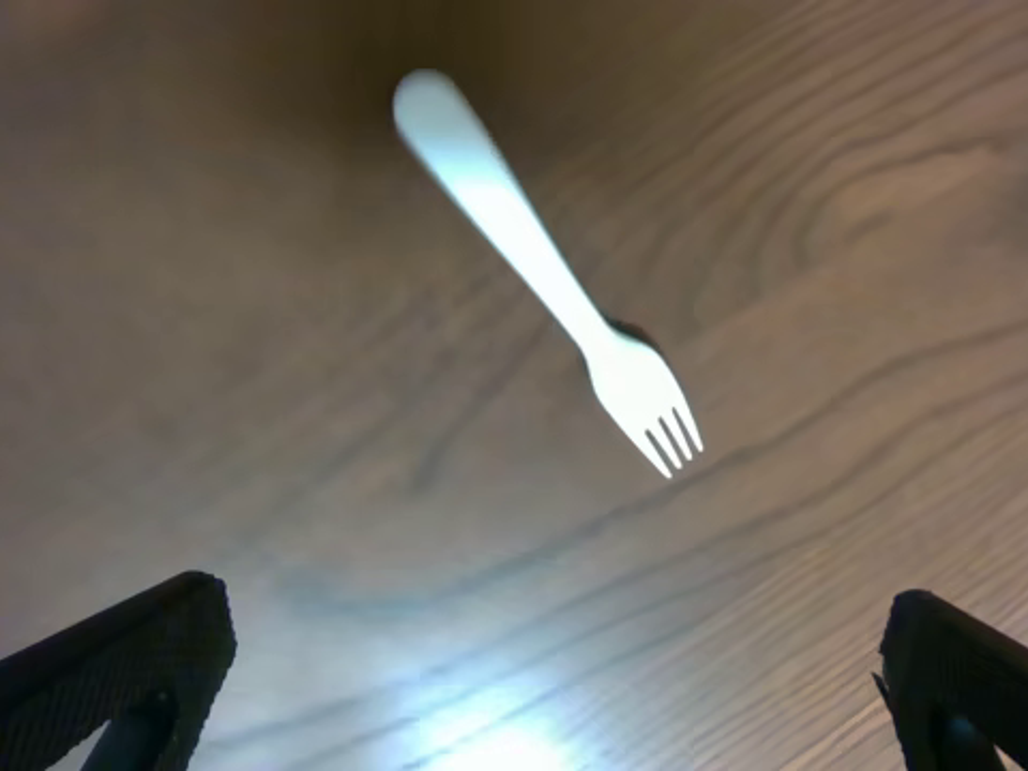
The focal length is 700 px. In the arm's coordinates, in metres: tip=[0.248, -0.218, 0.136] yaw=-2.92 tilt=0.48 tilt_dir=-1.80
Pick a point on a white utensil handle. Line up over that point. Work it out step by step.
White utensil handle: at (440, 127)
Spot straight below the gripper: (457, 486)
Gap right in the image ≈ -0.006 m
Gap up in the image ≈ 0.121 m
Image right, in the arm's axes = (cos(yaw), sin(yaw)) = (cos(-2.92), sin(-2.92)) = (-0.976, -0.220)
Image up, in the arm's axes = (-sin(yaw), cos(yaw)) = (0.220, -0.976)
Move = gap right × image right + gap up × image up = -0.006 × (-0.976, -0.220) + 0.121 × (0.220, -0.976) = (0.032, -0.117) m
New position = tip + move = (0.248, -0.218) + (0.032, -0.117) = (0.280, -0.335) m
Distance to move = √(0.032² + (-0.117)²) = 0.121 m
Lined up before moving (within 0.02 m)? 0.121 ≥ 0.02, so no
